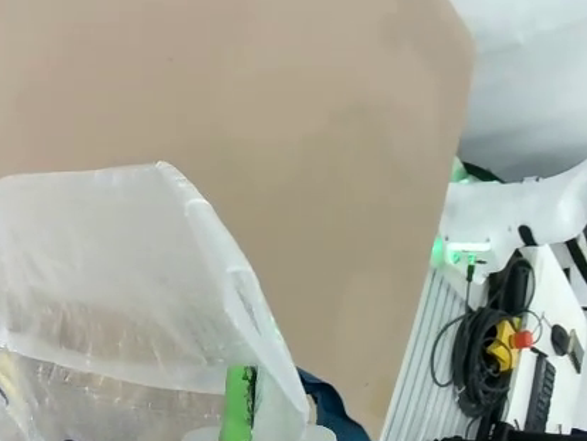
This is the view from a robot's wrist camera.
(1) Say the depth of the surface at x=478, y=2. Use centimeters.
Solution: 115.7
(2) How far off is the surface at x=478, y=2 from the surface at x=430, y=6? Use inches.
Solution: 22.4
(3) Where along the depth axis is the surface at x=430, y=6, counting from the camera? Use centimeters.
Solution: 70.7
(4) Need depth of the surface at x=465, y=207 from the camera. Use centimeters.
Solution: 84.5
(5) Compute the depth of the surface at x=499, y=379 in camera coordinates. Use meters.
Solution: 0.895
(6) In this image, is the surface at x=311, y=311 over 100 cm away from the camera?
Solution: no
